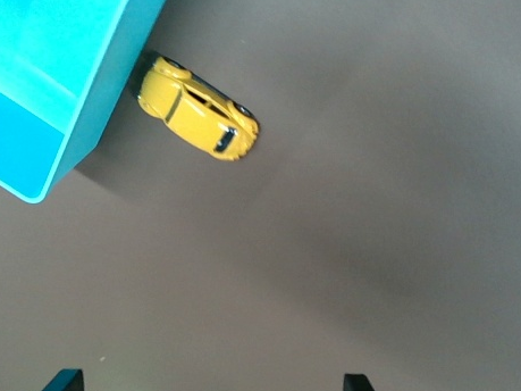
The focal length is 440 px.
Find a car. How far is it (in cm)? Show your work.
Pixel: (199, 123)
Edge pixels: (177, 135), (210, 85)
Span in pixels = √((210 - 177)² + (135 - 85)²) = 60 px
Physical span ≈ 5.2 cm
Distance = focal length · physical span / span in pixels = 440 · 5.2 / 60 = 38.1 cm
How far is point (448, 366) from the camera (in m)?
0.473
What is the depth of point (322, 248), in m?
0.432
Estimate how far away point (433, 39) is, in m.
0.330
